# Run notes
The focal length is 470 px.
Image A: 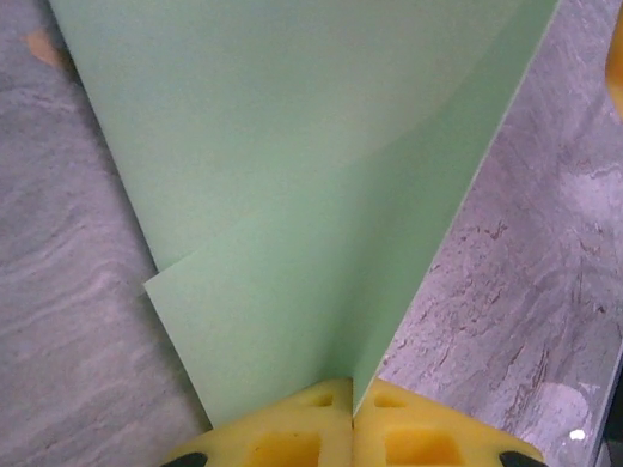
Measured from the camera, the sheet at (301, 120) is 8.2cm away.
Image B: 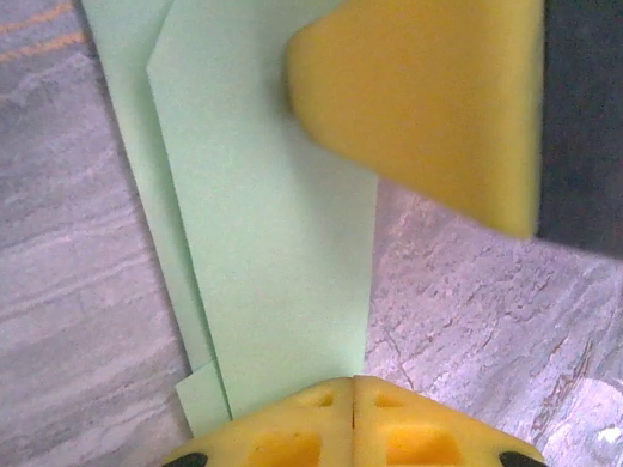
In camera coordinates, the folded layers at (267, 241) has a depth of 8.0cm.
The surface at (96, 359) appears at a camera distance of 6.6cm.
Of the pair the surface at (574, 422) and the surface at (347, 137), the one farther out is the surface at (574, 422).
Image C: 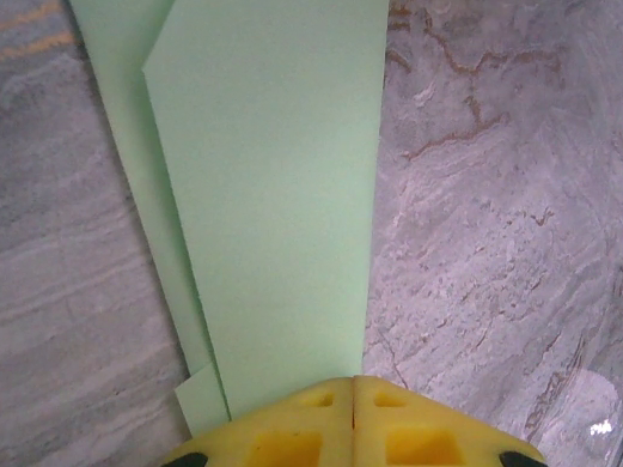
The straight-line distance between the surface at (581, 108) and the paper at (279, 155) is 13.5cm.
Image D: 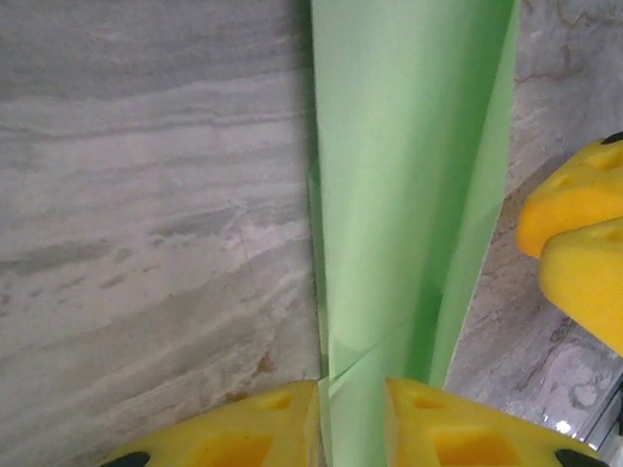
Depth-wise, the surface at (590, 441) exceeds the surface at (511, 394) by 8.8cm.
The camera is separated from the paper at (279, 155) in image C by 7.9cm.
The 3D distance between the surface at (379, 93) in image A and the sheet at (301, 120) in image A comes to 1.8cm.
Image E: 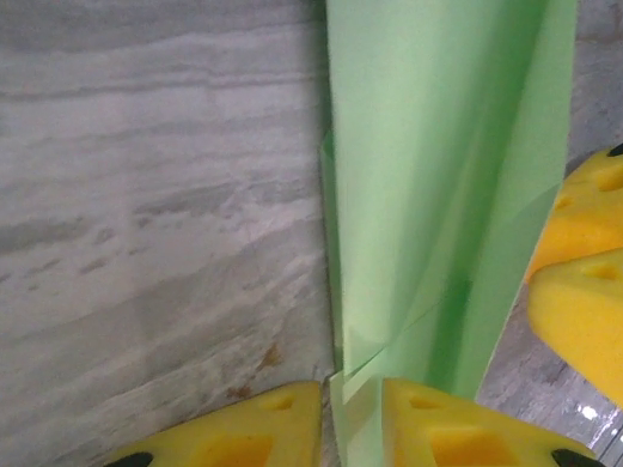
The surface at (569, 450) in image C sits 18.4cm from the camera.
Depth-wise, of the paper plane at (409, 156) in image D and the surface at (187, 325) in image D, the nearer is the surface at (187, 325) in image D.
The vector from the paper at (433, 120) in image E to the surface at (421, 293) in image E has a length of 3.7cm.
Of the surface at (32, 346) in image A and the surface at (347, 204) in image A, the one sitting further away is the surface at (347, 204) in image A.
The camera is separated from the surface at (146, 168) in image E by 6.3cm.
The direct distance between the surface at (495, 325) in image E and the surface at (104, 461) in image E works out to 8.3cm.
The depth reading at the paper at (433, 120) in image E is 8.9cm.
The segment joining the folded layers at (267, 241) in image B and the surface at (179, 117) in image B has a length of 2.4cm.
